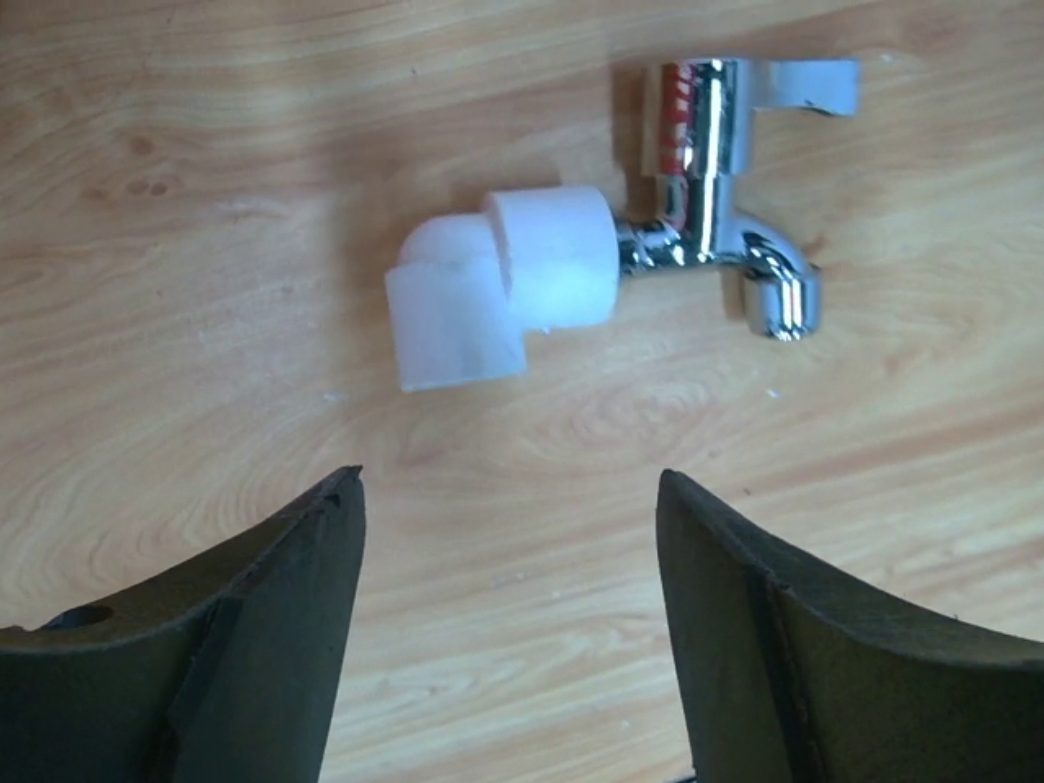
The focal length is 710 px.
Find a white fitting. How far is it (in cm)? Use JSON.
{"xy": [506, 273], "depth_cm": 17.4}
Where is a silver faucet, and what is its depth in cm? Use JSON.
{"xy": [708, 93], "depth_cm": 17.9}
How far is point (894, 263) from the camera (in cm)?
22.9
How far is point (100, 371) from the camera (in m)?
0.203
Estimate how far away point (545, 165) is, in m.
0.203
